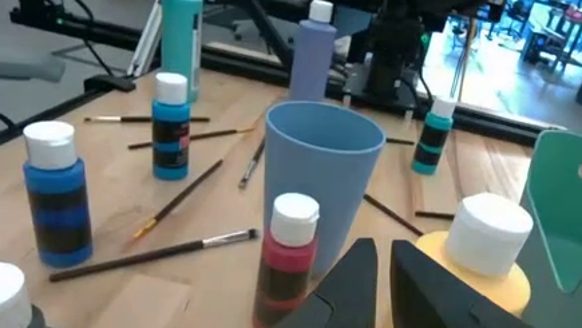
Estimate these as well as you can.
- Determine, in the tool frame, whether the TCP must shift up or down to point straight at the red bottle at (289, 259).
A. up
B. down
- B
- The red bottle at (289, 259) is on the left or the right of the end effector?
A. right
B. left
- B
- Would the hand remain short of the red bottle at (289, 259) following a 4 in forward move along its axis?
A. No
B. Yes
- B
